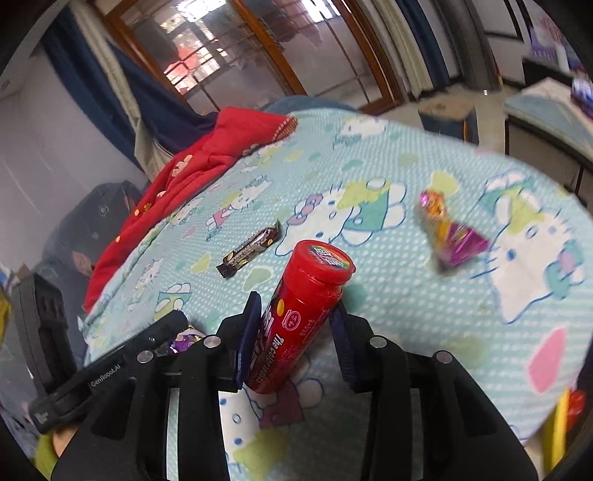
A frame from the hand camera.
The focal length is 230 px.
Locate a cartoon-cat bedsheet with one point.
(408, 296)
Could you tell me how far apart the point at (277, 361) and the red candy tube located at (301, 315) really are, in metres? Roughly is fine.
Roughly 0.03 m.
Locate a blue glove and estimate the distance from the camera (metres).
The camera can't see the blue glove from here.
